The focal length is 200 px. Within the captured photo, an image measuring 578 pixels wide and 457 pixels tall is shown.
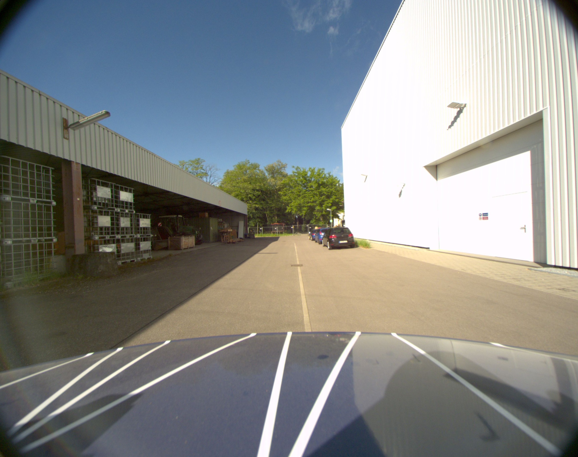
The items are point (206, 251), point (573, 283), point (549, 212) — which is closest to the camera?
point (573, 283)

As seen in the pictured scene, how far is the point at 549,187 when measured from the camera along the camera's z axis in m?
5.43

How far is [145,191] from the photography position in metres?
17.7

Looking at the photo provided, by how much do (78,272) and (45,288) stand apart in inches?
30.8

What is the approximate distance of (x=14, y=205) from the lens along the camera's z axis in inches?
223

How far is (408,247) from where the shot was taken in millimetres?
12538

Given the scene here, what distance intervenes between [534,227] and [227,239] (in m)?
24.4

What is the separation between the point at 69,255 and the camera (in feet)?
22.3

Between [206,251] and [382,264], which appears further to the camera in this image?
[206,251]

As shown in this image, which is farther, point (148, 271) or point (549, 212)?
point (148, 271)

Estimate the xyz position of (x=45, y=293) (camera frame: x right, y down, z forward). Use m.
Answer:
(-6.54, 1.68, 5.42)

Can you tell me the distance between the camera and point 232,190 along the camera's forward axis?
45.5m

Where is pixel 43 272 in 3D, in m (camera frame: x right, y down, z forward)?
(-7.84, 1.33, 6.45)

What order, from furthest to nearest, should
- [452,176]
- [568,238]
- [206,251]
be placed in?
1. [206,251]
2. [452,176]
3. [568,238]

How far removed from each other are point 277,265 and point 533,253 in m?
8.91

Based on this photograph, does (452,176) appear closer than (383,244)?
Yes

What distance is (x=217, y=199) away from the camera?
19949 mm

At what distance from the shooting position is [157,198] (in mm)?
20665

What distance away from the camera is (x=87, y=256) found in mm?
7508

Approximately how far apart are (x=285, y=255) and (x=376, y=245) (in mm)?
7426

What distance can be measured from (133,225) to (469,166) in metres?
15.1

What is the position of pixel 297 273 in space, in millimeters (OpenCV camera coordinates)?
(301, 1654, 7963)

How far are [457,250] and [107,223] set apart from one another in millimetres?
15140
